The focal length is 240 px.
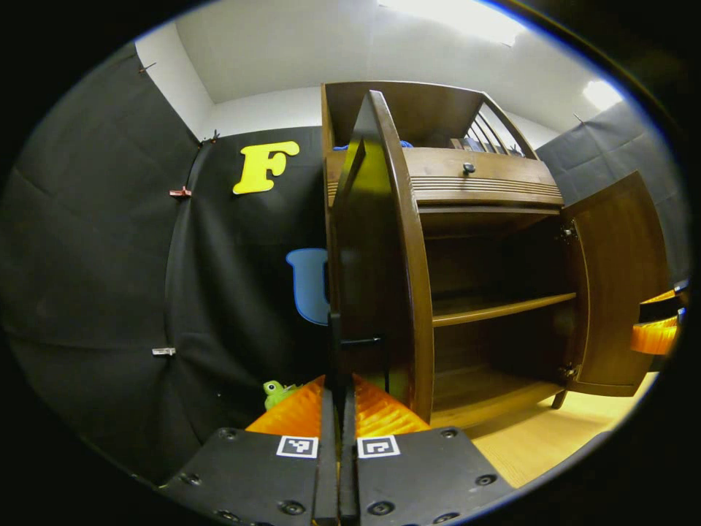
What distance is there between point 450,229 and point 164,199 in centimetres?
101.6

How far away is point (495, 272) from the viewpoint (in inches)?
28.66

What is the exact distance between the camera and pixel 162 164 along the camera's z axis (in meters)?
0.626

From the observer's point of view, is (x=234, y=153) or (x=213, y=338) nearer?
(x=213, y=338)

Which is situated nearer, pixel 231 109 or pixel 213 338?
pixel 213 338

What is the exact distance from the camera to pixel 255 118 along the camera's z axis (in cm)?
144.7

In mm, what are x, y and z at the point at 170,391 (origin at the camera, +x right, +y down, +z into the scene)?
(-645, 536, 532)

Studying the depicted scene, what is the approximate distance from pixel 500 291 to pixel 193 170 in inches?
56.39

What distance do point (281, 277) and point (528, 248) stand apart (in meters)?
0.852

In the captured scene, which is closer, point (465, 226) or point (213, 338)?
point (465, 226)

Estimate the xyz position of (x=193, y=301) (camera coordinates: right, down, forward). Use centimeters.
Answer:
(-58.7, 16.3, 72.3)

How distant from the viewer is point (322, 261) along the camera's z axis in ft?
2.844

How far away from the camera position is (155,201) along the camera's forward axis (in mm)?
619

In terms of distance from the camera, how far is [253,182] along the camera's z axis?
887 millimetres

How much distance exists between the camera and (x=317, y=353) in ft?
2.638

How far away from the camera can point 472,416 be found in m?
0.388

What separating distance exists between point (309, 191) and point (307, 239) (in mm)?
242

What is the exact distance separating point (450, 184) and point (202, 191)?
0.962m

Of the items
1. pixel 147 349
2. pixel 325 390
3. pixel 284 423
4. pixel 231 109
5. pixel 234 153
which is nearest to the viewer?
pixel 284 423

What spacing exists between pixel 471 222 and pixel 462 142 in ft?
1.581

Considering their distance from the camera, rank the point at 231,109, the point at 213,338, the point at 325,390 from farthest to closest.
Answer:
1. the point at 231,109
2. the point at 213,338
3. the point at 325,390

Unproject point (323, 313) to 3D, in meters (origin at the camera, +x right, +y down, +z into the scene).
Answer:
(-0.100, 0.209, 0.837)

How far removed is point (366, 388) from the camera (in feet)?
0.361
